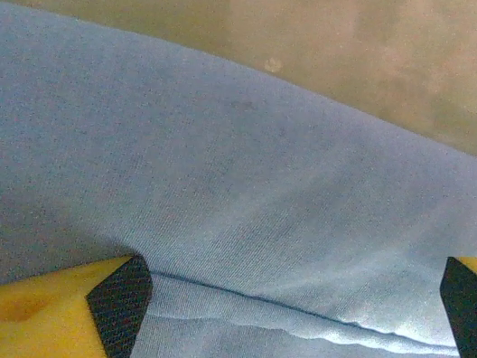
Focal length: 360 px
I'm trying to aim at the blue cloth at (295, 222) — tell me the sideways and up/down shift.
Answer:
1 mm to the right, 4 mm up
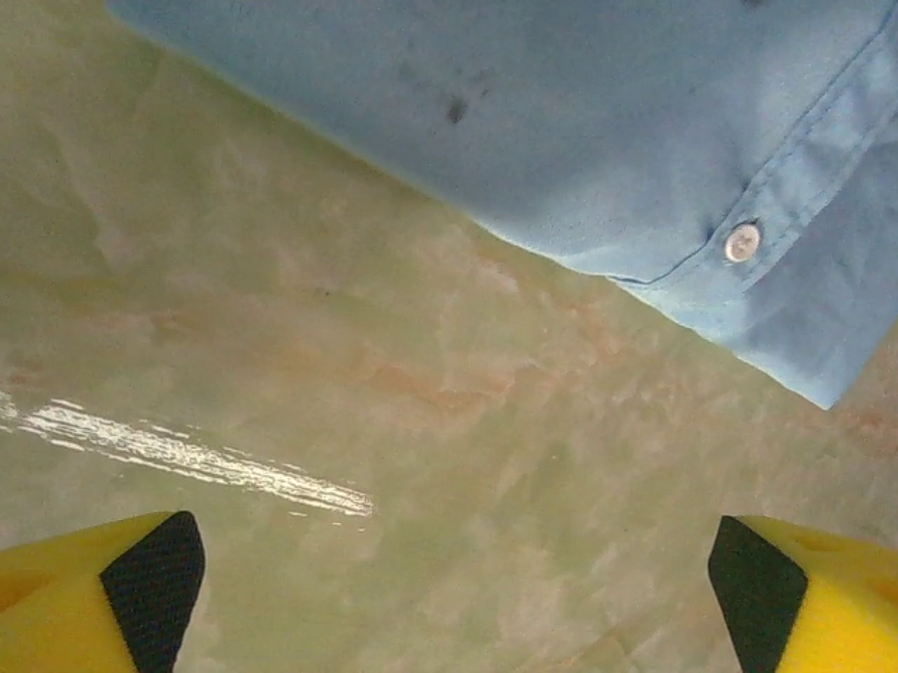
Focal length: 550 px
I'm trying to aim at the small white button — tell me the sideways and up/down shift.
(A) 84 mm to the left, 18 mm up
(B) 84 mm to the right, 18 mm up
Answer:
(B)
